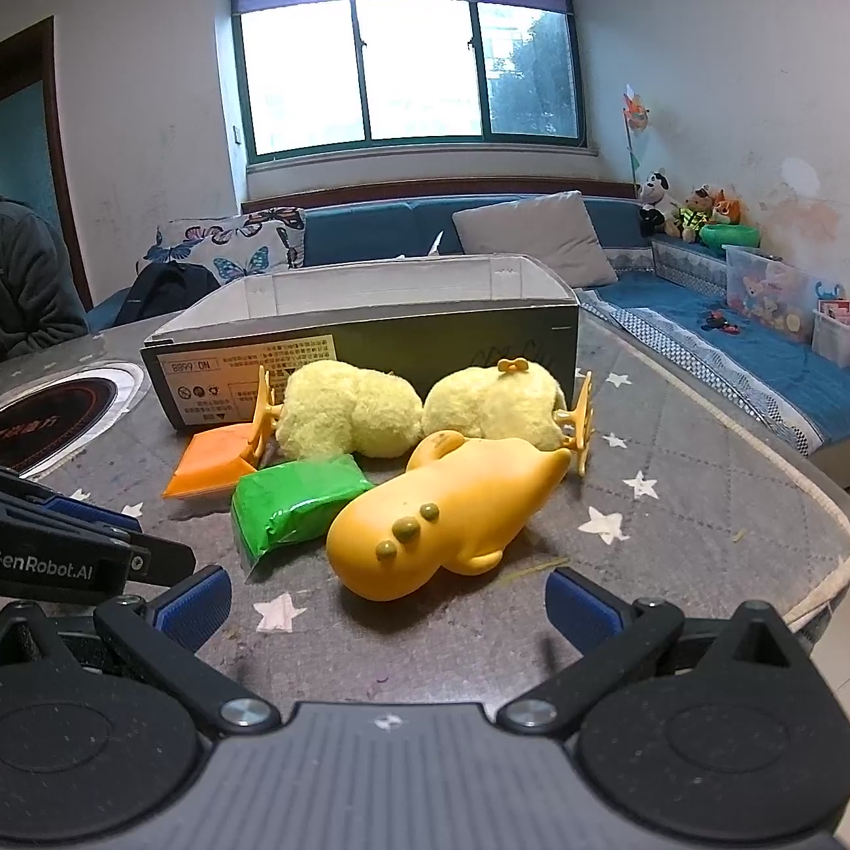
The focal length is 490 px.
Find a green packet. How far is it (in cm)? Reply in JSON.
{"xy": [297, 504], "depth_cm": 21.1}
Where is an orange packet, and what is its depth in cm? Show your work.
Position in the image: (208, 461)
Opposite edges: (180, 499), (273, 402)
Apparent size = √((273 − 180)² + (499 − 402)²) = 134 px
Physical size ≈ 7.4 cm
Depth = focal length × physical size ÷ apparent size = 490 × 7.4 ÷ 134 = 27.1 cm
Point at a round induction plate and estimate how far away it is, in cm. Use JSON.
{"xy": [42, 419], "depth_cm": 42.0}
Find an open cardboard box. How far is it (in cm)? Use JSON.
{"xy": [454, 334], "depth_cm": 27.4}
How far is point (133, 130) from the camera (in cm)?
159.8
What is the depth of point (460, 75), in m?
2.220
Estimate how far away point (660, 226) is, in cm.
186.3
